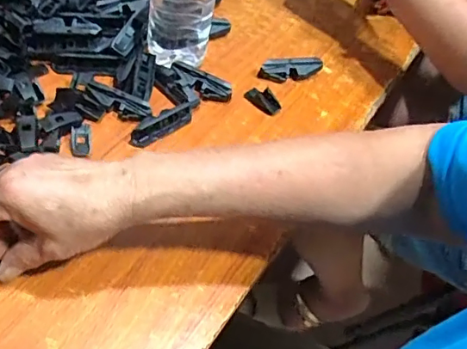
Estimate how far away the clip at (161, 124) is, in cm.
50.2
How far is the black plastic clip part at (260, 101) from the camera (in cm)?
54.0
